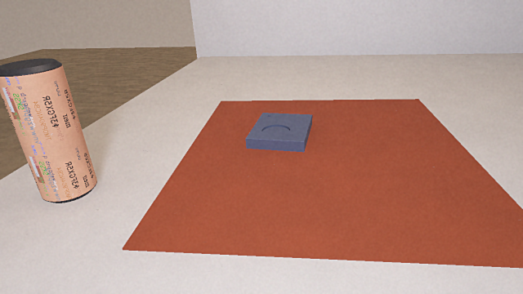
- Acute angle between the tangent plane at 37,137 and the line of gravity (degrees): 0
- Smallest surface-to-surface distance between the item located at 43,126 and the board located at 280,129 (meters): 0.173
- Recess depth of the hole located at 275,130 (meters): 0.003
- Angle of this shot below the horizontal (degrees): 26
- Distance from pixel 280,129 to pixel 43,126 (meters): 0.263
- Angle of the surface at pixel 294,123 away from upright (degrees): 90
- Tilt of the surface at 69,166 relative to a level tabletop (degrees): 90
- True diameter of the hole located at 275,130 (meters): 0.036
